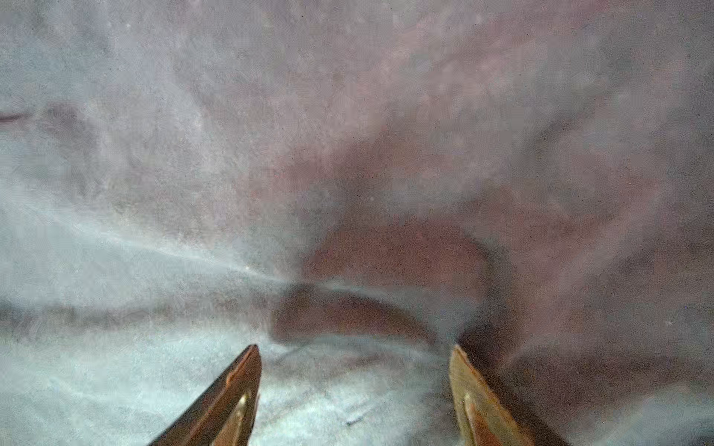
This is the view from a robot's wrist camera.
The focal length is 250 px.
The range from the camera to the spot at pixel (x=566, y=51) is 7.8 centimeters.
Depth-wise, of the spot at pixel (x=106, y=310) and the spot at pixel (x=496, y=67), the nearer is the spot at pixel (x=496, y=67).
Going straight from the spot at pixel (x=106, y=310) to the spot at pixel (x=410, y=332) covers 14.9 centimeters.
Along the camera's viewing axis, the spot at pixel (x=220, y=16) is 9.8 centimeters out.
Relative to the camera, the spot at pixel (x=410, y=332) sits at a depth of 9.9 centimeters.
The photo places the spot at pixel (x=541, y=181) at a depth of 8.4 centimeters.
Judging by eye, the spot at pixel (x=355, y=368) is 10.5 centimeters from the camera.
